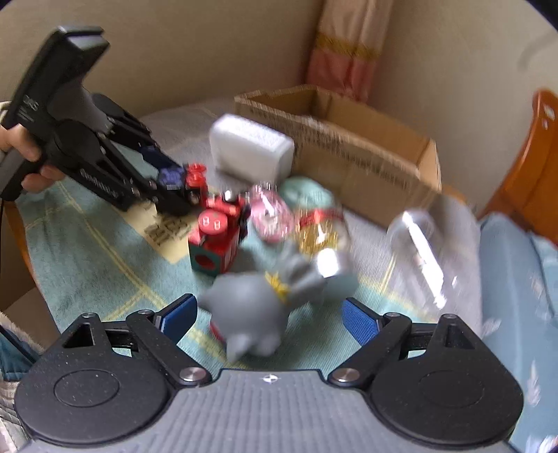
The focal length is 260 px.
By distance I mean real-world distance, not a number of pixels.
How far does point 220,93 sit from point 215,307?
0.60 metres

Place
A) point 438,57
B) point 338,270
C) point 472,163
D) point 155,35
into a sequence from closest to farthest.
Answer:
1. point 338,270
2. point 155,35
3. point 438,57
4. point 472,163

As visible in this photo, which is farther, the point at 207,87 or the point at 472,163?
the point at 472,163

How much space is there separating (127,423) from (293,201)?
242 mm

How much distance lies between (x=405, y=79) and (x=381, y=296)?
42.56 inches

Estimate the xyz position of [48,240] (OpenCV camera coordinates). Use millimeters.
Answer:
(-207, 1, 178)

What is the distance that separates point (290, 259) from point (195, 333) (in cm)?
8.2

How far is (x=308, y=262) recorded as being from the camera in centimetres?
14.8

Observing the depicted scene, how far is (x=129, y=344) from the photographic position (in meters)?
0.08

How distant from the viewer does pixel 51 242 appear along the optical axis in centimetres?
17.8

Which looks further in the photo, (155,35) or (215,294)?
(155,35)

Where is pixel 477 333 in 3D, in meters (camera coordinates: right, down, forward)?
(0.223, 0.101, 0.197)

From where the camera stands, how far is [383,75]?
887 mm

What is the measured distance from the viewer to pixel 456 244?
299 mm

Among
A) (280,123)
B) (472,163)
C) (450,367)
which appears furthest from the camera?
(472,163)

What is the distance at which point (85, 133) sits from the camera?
0.15m

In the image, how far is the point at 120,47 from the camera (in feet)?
0.98

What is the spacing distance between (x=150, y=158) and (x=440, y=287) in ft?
1.02

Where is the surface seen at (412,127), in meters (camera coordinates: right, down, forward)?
(0.633, -0.497, 0.945)

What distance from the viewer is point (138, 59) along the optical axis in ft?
1.12

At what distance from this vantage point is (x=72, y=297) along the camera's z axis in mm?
153

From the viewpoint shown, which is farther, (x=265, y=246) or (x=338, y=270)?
(x=265, y=246)

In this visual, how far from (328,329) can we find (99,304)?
0.17m
